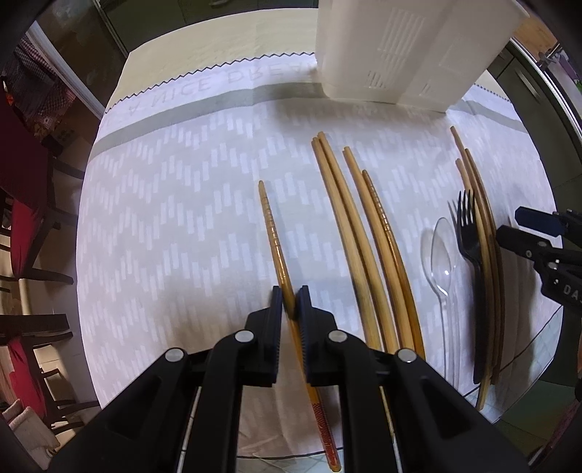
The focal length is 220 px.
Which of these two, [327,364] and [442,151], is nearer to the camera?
[327,364]

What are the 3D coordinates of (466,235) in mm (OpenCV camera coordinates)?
(138, -3, 134)

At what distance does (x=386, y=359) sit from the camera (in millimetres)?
70

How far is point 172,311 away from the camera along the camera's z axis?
0.127 metres

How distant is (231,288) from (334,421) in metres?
0.116

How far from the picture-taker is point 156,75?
0.556ft

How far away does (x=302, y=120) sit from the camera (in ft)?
0.495

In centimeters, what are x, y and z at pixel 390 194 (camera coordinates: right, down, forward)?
(7.0, -3.1, 14.1)

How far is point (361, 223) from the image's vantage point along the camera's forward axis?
0.135 meters

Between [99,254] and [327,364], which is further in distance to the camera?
[99,254]

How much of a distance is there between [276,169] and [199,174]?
0.177ft

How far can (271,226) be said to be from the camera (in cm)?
13.6

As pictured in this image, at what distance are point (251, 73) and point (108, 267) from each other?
208 mm

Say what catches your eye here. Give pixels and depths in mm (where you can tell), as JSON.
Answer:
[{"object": "single dark chopstick", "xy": [272, 233], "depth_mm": 136}, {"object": "white utensil holder", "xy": [407, 51]}]

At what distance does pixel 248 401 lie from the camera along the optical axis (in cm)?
11.6

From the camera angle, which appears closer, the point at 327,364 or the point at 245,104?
the point at 327,364

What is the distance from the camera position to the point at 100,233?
13.7 cm

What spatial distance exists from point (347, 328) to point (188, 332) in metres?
0.100
